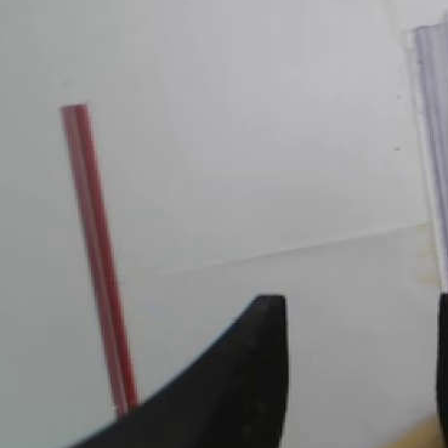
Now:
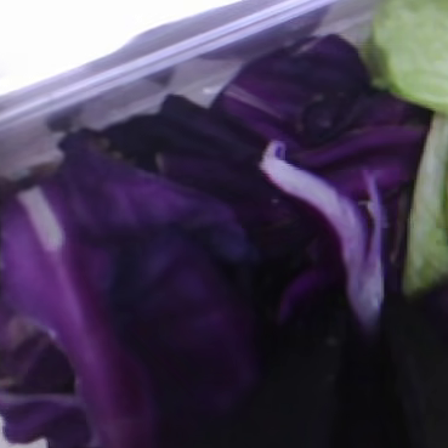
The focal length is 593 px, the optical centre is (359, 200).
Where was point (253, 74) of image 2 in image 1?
out of view
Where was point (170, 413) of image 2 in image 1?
out of view
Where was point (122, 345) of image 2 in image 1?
out of view
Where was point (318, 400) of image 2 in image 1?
on the gripper
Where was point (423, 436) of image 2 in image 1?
on the gripper
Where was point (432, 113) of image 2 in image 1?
out of view
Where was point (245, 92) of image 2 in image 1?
out of view
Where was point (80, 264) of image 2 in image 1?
out of view
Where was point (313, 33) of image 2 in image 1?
out of view
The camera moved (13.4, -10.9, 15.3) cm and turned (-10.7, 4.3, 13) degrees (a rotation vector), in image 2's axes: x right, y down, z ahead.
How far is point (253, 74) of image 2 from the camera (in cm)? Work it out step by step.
Match in image 1: out of view, so can't triangulate
Depth by eye ≈ 11.2 cm
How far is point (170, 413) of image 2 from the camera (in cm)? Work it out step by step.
Match in image 1: out of view, so can't triangulate
Depth by eye ≈ 10.6 cm
